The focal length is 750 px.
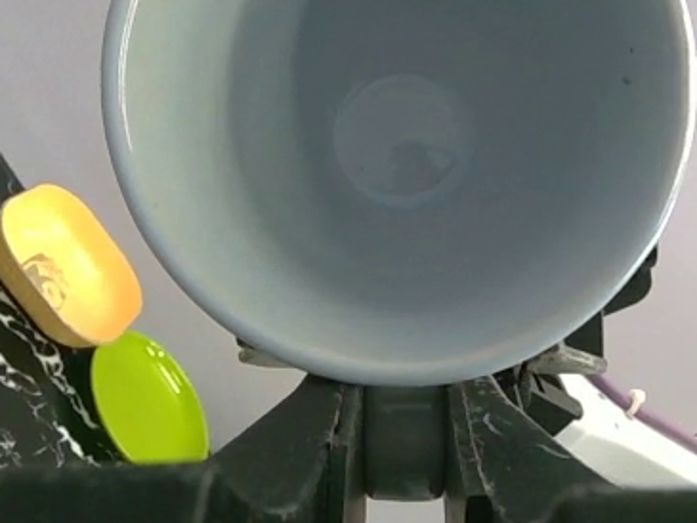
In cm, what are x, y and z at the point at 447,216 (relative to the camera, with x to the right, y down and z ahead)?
(1.8, -0.8, 13.6)

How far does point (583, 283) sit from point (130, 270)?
668mm

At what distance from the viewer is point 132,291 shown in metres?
0.721

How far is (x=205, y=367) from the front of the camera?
81.1 cm

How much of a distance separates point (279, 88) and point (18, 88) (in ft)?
2.351

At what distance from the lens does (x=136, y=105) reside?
0.359 feet

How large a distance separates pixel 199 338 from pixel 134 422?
0.490ft

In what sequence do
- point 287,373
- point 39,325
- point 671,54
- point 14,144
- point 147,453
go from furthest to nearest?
point 287,373
point 14,144
point 147,453
point 39,325
point 671,54

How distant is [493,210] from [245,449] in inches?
2.55

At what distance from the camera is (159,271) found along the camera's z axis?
78.9 cm

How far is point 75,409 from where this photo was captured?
0.618 metres

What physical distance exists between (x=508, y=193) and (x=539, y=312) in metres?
0.029

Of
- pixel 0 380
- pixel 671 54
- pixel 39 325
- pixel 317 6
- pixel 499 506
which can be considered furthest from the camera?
pixel 39 325

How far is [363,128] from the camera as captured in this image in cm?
14.3

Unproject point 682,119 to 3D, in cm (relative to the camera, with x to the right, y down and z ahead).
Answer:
(4.7, -2.0, 10.2)

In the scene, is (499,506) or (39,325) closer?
(499,506)

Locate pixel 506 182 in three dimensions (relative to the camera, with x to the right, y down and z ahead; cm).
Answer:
(2.8, -1.4, 13.2)

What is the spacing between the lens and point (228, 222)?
0.121m

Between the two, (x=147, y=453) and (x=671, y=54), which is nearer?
(x=671, y=54)

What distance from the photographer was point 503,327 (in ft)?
0.361

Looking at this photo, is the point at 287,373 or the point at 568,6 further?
the point at 287,373

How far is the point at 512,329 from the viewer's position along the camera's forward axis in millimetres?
109

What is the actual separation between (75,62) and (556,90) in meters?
0.719
